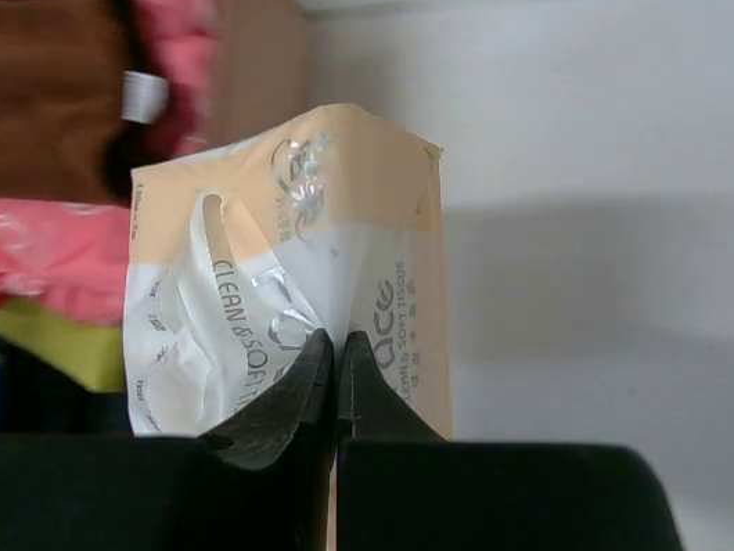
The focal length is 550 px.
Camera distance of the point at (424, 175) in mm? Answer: Approx. 172 millimetres.
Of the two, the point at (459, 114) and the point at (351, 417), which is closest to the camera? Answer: The point at (351, 417).
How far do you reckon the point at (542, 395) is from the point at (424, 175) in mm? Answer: Approx. 162 millimetres.
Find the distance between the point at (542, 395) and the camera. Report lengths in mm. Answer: Approx. 282 millimetres.
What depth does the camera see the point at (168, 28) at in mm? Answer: Approx. 285 millimetres.
